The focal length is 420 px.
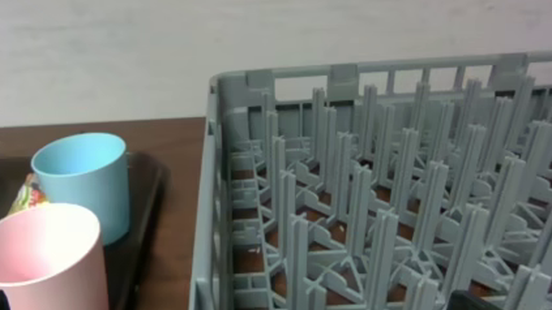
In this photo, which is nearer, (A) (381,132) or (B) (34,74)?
(A) (381,132)

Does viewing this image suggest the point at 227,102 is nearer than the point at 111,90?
Yes

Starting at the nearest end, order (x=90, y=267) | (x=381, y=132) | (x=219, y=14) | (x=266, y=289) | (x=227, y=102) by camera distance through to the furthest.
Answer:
(x=90, y=267) < (x=266, y=289) < (x=381, y=132) < (x=227, y=102) < (x=219, y=14)

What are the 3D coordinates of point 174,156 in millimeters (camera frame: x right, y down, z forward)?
(-126, 2, 514)

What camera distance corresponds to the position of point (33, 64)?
56.9 cm

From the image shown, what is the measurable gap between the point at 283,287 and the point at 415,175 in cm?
18.9

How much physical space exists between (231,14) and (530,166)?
1.241 feet

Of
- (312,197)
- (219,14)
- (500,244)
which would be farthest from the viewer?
(219,14)

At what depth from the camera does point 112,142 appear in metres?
0.364

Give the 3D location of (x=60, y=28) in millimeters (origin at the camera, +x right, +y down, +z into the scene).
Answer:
(-291, -173, 549)

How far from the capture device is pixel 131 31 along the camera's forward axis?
0.559m

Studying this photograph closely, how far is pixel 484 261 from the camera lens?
1.062 feet

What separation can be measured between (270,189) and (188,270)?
0.388 feet

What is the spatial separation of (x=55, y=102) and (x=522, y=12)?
2.123ft

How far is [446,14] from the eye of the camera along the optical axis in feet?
1.899

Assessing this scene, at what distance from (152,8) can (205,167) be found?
34.9cm

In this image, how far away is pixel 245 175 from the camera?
1.501ft

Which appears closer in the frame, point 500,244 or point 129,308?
point 129,308

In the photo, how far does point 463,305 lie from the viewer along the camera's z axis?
87 millimetres

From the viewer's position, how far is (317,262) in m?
0.329

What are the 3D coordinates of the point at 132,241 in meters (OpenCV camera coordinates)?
(-0.128, 0.077, 0.364)

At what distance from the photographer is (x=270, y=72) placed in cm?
47.6

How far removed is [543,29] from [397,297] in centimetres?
47.3
